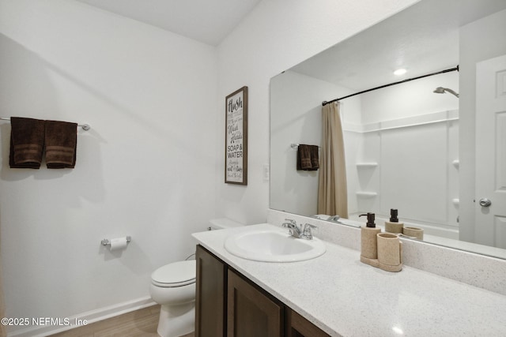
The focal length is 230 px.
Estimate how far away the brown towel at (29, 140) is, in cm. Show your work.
Endpoints: (26, 117), (26, 168)
True size: about 34.9 cm
Apparent size = 168 - 117 = 51 px
Distance from the camera = focal length * true size / apparent size = 230 * 34.9 / 51 = 157.4 cm
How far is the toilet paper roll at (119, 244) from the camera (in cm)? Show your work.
Endpoints: (110, 244), (129, 241)
True size: about 16.3 cm
Apparent size = sqrt((129 - 110)^2 + (244 - 241)^2) = 19 px
Distance from the camera = focal length * true size / apparent size = 230 * 16.3 / 19 = 197.3 cm
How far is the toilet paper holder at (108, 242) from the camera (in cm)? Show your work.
Endpoints: (100, 243), (131, 239)
True size: about 25.6 cm
Apparent size = sqrt((131 - 100)^2 + (243 - 239)^2) = 31 px
Distance from the camera = focal length * true size / apparent size = 230 * 25.6 / 31 = 189.9 cm
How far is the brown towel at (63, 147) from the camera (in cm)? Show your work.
Endpoints: (60, 120), (60, 168)
True size: about 34.9 cm
Apparent size = 168 - 120 = 48 px
Distance from the camera = focal length * true size / apparent size = 230 * 34.9 / 48 = 167.2 cm
